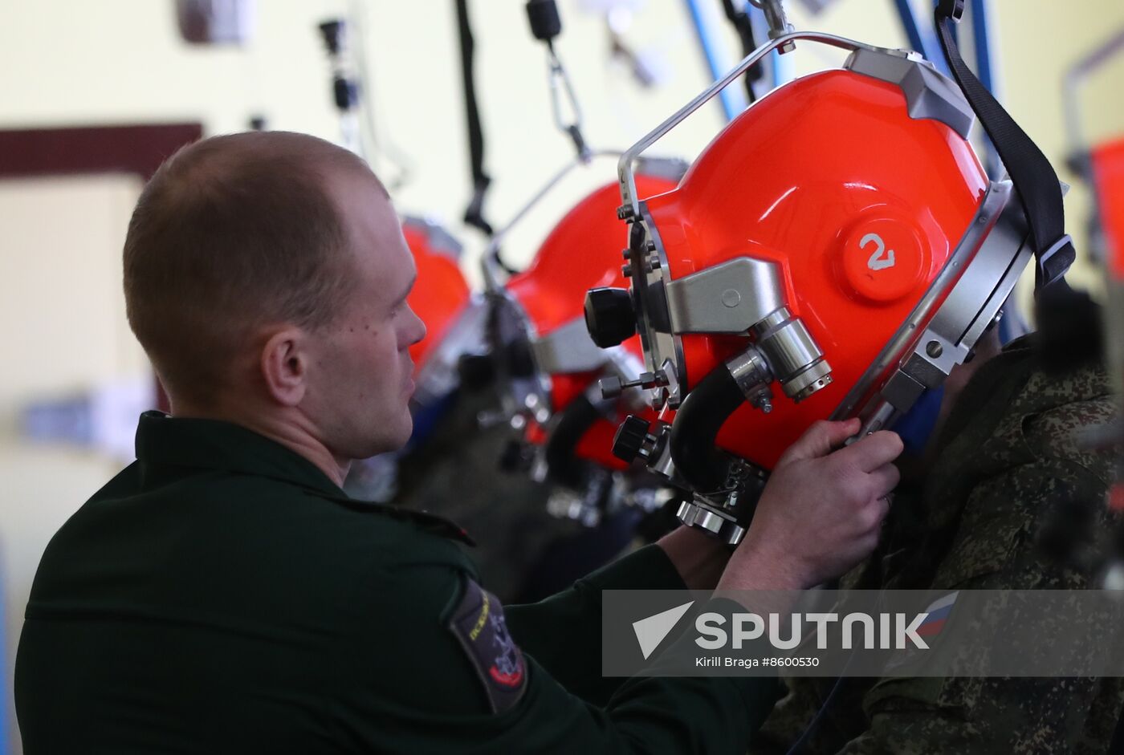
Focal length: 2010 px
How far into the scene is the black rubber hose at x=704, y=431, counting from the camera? approx. 151.7 cm
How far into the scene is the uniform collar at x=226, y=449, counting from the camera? approx. 147.3 cm
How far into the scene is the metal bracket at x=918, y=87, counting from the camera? approx. 153.1 cm
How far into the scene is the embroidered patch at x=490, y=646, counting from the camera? approx. 141.4 cm
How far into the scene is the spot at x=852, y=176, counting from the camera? approx. 151.6 cm
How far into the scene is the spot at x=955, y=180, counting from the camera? approx. 151.9 cm
